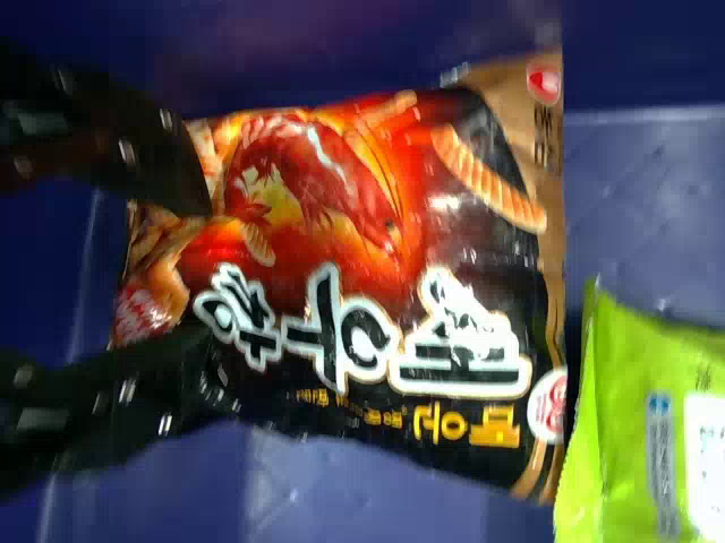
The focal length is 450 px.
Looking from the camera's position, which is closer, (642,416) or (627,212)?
(642,416)

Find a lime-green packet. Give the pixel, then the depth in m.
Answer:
[647,419], 0.144 m

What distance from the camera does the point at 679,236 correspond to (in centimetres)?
19.6

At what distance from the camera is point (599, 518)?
0.496 feet

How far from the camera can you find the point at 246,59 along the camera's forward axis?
0.632 feet

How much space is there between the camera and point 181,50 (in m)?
0.189

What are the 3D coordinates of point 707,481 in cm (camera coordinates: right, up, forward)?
(10.0, -6.3, 13.1)

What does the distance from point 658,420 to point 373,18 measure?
17.3 cm

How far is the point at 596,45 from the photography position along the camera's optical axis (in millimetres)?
174

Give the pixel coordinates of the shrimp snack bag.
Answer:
[375, 282]

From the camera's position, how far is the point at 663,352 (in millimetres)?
148

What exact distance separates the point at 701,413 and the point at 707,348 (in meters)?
0.023

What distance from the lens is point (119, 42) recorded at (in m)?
0.186

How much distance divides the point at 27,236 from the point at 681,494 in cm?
29.3

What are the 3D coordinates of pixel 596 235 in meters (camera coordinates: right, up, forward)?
(0.105, 0.015, 0.204)

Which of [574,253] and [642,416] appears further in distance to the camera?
[574,253]

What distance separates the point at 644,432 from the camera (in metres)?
0.144

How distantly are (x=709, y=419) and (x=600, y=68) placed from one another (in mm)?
141

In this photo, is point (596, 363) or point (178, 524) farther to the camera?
point (178, 524)
